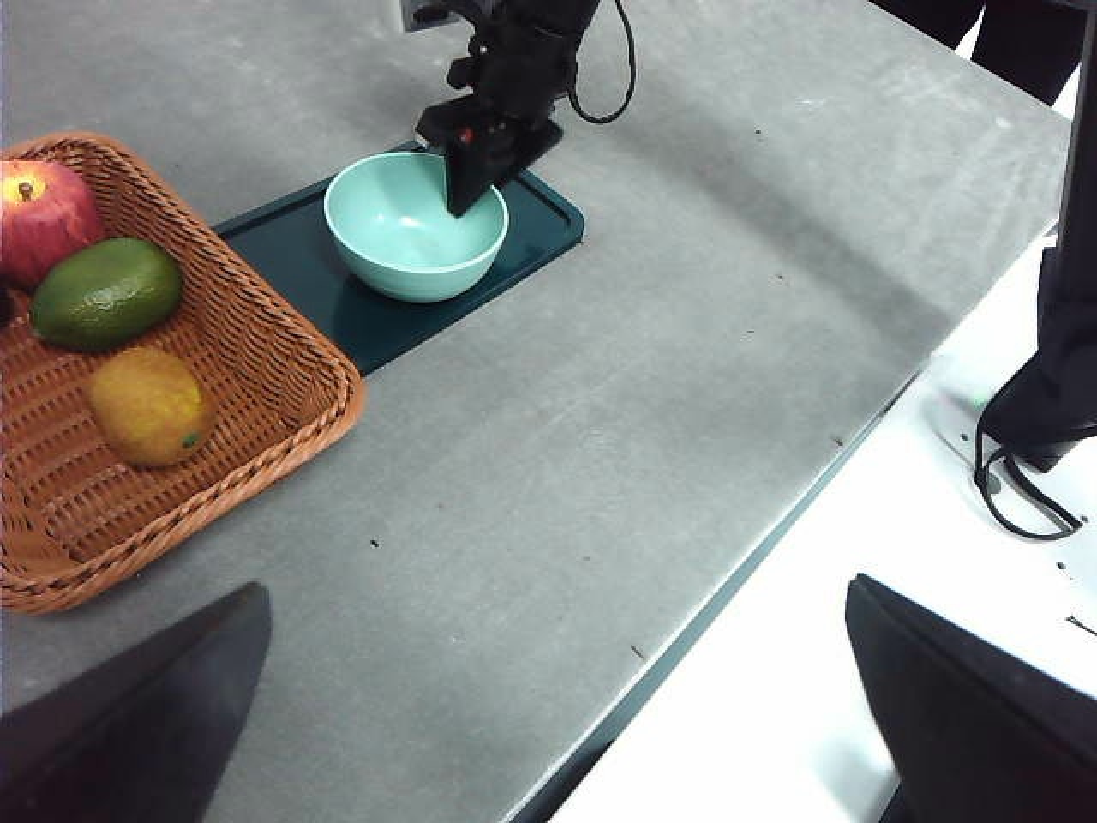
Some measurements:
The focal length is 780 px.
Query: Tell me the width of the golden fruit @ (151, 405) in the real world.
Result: 2.1 in
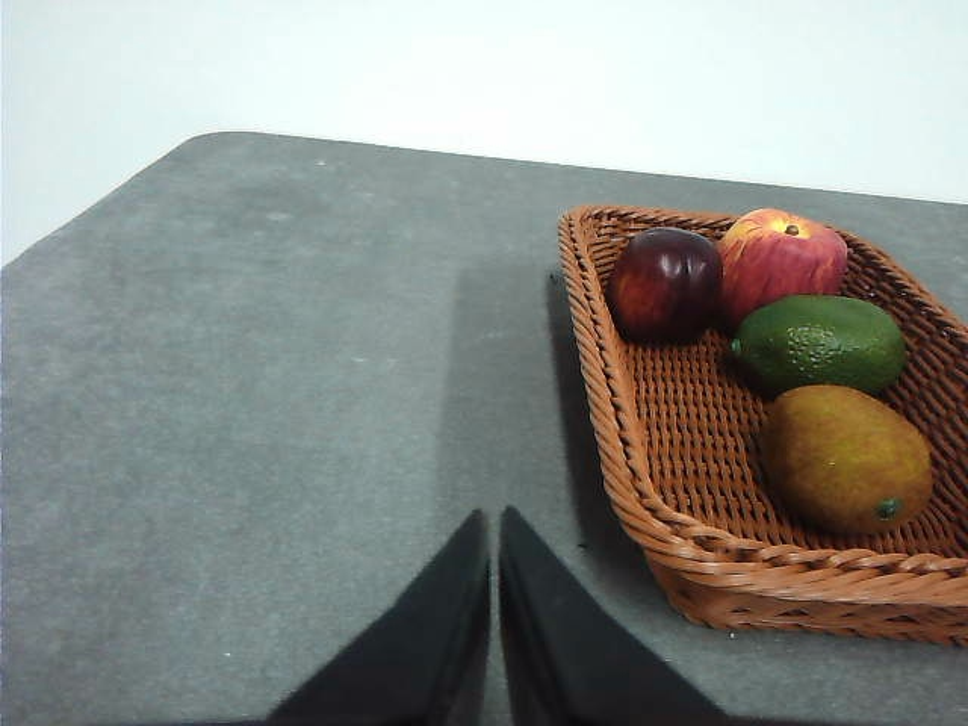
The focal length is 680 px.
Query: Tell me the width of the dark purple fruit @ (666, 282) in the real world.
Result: 2.4 in
